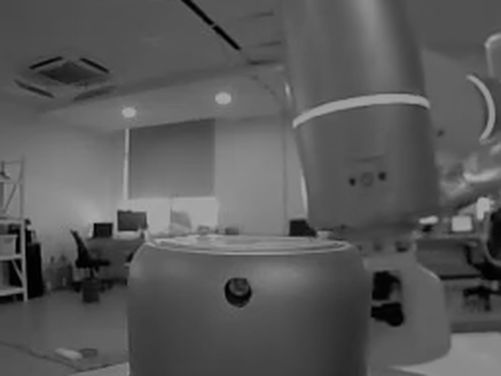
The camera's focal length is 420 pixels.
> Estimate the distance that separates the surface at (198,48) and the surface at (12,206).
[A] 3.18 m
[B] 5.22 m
[A]
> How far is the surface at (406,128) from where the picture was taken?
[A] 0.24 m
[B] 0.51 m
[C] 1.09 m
[A]
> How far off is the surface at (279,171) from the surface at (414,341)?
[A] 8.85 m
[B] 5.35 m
[B]
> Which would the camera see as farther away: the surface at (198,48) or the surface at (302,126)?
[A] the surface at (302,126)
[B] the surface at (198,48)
[B]
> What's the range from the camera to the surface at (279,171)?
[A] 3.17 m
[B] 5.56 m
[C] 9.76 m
[B]
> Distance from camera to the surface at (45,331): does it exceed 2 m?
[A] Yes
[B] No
[A]
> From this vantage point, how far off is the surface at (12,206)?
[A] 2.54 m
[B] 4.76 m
[B]
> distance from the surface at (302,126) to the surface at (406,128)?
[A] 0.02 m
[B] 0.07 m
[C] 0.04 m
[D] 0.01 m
[B]
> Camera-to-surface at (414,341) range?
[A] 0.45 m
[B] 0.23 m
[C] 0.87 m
[B]
